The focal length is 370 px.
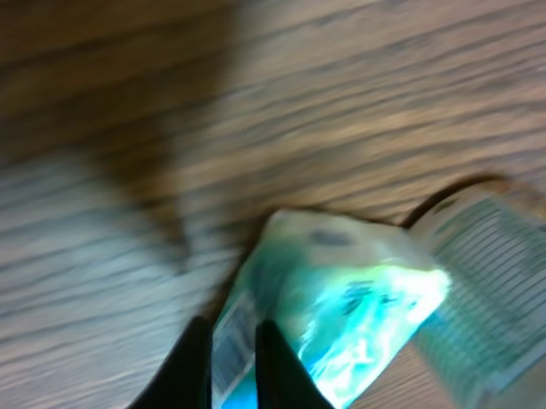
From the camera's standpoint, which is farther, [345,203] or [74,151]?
[345,203]

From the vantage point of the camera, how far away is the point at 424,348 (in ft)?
0.39

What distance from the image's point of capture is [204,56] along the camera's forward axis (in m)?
0.07

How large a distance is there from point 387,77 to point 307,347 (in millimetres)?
71

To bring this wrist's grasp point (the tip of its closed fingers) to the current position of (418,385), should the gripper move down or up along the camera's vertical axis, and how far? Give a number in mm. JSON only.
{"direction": "down", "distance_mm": 71}

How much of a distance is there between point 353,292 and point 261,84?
0.06 m

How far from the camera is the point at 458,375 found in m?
0.10

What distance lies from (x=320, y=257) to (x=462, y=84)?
0.06m

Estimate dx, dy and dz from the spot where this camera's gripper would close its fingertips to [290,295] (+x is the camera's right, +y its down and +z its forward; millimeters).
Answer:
(12, -11, 0)

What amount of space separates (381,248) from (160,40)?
7.5cm

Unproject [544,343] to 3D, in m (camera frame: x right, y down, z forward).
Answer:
(0.063, 0.033, 0.091)

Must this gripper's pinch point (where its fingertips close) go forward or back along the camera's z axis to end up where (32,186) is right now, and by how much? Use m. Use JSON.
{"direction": "back", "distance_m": 0.021}

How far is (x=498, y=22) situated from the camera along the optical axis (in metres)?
0.10

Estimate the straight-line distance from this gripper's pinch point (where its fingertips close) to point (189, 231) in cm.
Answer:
3.1

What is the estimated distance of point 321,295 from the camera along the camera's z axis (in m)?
0.09

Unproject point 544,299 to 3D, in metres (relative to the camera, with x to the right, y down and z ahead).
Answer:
(0.066, 0.023, 0.095)

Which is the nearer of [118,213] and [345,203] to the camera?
[118,213]

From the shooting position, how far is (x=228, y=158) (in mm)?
88

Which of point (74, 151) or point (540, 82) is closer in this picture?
point (74, 151)

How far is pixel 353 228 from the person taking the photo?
10.7 centimetres

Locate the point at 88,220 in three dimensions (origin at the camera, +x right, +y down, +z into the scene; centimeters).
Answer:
(-4.3, 0.4, 8.3)

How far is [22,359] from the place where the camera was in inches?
3.91

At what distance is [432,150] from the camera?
0.11 metres

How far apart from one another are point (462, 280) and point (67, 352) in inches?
4.62

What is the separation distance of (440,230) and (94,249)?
0.10 metres
